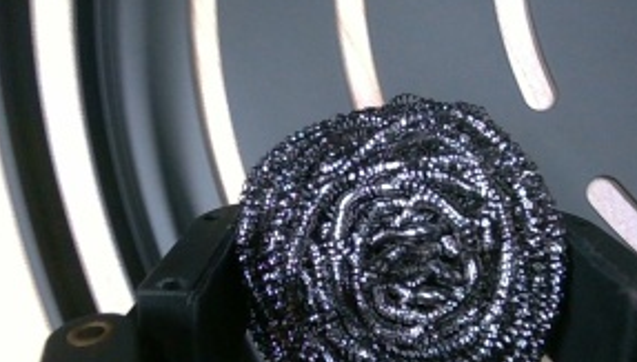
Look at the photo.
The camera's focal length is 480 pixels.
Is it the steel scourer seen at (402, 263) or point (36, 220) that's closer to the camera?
The steel scourer seen at (402, 263)
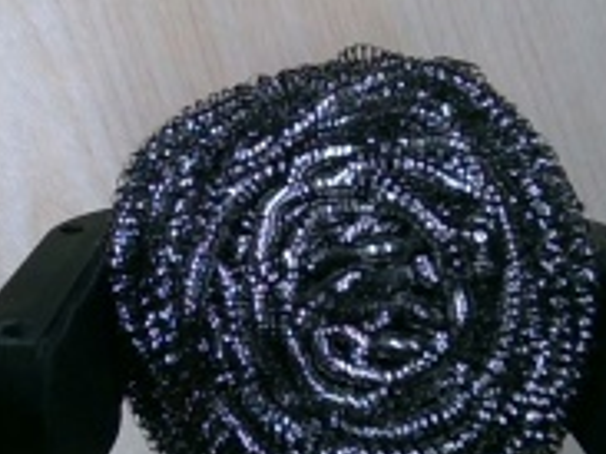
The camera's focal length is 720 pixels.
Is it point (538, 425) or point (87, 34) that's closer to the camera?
Point (538, 425)
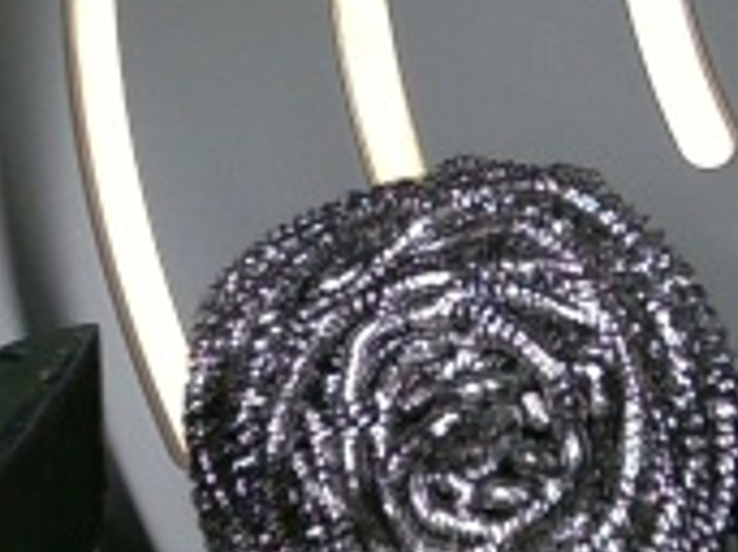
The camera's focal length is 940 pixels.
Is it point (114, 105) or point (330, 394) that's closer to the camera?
Point (330, 394)
